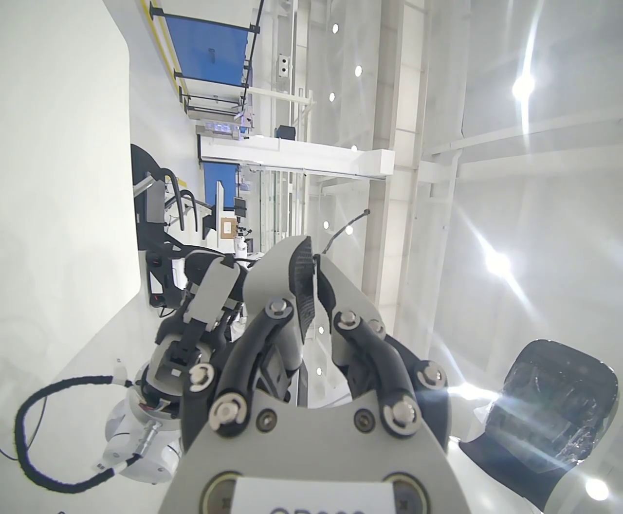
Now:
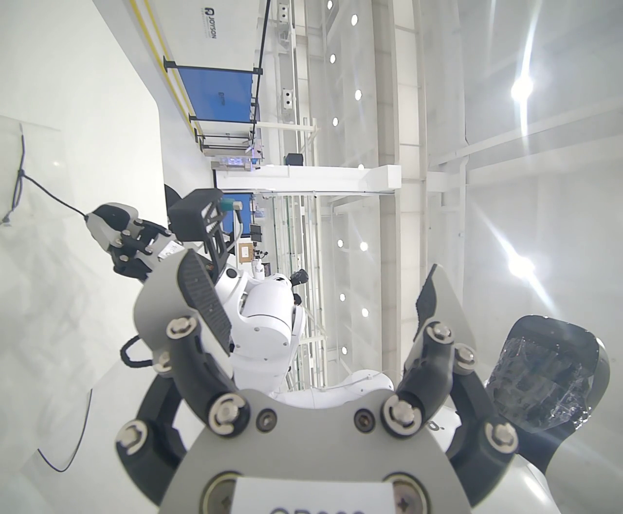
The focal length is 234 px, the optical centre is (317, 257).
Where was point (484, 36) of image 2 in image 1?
[494, 26]
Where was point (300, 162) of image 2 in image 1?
[291, 136]
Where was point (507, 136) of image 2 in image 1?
[505, 132]
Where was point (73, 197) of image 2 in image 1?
out of view
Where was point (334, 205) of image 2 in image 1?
[323, 185]
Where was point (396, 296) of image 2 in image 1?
[377, 283]
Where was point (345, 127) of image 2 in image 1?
[342, 104]
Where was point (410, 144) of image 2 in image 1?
[406, 130]
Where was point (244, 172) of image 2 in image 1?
[231, 140]
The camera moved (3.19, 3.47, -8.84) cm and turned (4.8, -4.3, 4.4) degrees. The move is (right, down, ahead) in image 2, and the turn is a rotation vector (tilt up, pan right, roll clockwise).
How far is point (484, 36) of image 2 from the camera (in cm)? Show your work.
Match in image 1: (494, 26)
Lens distortion: too large to triangulate
Depth by eye: about 292.2 cm
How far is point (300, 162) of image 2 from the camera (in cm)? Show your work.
Match in image 1: (291, 136)
Lens distortion: small
With the camera's turn undone = (291, 136) rotated by (-4.8, 4.3, -4.4) degrees = (301, 162)
Shift in x = 301 - 300 = 1 px, too small to triangulate
Depth by eye: about 493.7 cm
